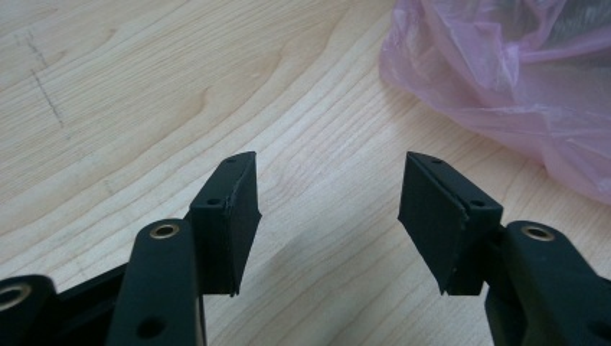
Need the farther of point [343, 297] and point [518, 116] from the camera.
Point [518, 116].
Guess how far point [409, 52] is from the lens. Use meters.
0.172 metres.
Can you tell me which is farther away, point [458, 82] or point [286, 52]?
Point [286, 52].
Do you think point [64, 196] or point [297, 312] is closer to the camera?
Point [297, 312].
